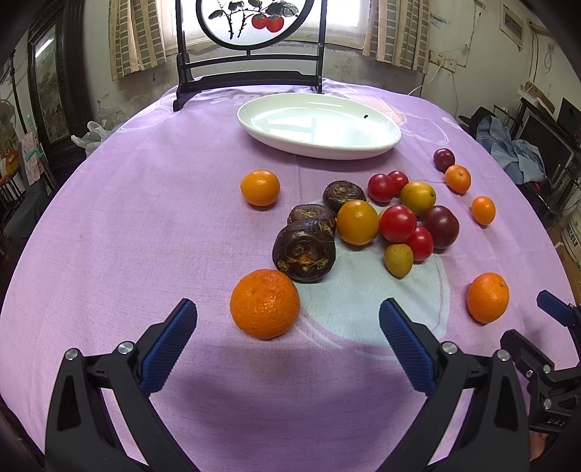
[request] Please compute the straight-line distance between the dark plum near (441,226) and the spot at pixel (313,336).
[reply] 14.8 cm
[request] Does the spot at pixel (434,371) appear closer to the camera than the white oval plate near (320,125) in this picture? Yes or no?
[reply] Yes
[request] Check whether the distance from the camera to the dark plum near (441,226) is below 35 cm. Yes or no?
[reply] Yes
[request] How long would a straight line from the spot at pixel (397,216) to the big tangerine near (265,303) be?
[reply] 11.6 cm
